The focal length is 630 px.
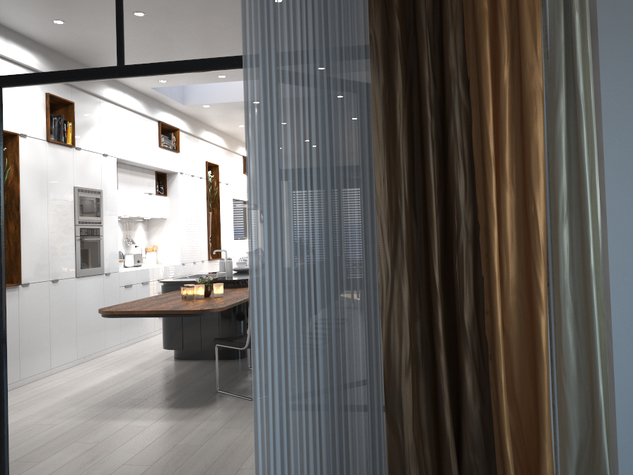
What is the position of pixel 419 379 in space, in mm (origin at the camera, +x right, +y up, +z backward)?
(377, -520, -2319)

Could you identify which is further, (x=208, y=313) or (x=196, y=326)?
(x=196, y=326)

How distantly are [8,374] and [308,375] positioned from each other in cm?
438

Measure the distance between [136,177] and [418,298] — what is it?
7.24m

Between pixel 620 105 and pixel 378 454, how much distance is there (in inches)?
63.2

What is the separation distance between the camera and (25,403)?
17.4 feet

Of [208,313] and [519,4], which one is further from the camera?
[208,313]

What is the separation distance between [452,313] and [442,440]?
454mm

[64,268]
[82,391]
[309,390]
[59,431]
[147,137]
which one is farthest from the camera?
[147,137]

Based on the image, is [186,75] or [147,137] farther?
[147,137]

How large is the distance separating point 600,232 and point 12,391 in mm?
5330

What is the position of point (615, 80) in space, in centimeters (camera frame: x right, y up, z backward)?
(112, 59, -233)

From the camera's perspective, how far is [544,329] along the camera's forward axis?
7.32 feet

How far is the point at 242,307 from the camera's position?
679 centimetres

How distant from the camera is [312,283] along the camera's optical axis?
8.15 feet

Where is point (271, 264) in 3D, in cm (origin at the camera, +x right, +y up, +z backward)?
(-18, -11, -251)

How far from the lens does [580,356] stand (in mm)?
2281

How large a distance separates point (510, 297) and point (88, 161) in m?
6.03

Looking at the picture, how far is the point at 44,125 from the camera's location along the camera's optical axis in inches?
251

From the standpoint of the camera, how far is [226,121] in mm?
10800

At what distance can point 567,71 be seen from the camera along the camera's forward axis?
2.30 metres

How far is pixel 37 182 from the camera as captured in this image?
626 centimetres

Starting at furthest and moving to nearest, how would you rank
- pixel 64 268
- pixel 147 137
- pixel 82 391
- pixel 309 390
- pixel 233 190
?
pixel 233 190
pixel 147 137
pixel 64 268
pixel 82 391
pixel 309 390
